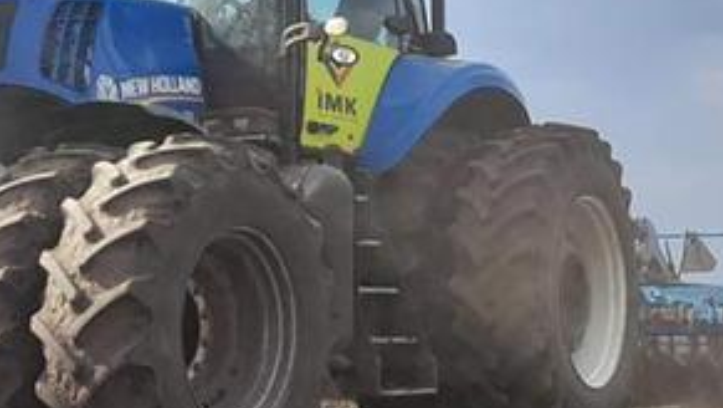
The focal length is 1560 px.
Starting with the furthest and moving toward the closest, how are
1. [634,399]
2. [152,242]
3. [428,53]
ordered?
[634,399] → [428,53] → [152,242]

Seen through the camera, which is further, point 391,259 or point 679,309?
point 679,309

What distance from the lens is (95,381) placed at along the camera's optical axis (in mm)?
4639

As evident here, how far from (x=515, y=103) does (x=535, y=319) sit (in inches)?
74.2

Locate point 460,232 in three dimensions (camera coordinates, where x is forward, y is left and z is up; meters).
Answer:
(7.13, -0.45, -0.13)

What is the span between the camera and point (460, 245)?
23.3 feet

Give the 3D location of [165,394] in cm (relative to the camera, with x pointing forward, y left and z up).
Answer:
(480, 61, -59)

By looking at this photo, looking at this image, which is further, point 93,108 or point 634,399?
point 634,399

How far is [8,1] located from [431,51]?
269 centimetres

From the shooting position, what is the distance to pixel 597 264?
27.7 ft

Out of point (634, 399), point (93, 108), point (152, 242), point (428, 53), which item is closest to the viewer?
point (152, 242)

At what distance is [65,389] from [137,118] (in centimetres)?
178

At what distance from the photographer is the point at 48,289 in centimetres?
475

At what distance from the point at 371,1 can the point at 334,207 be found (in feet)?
6.01

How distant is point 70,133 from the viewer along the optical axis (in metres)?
6.11

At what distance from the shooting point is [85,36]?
6.11 m

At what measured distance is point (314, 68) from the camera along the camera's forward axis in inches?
271

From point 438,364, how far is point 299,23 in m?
1.66

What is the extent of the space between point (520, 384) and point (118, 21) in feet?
8.19

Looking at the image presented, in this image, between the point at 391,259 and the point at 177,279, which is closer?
the point at 177,279

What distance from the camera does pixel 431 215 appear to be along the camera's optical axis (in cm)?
733

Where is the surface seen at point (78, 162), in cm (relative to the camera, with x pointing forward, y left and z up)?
(525, 95, 14)

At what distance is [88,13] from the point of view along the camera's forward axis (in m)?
6.14
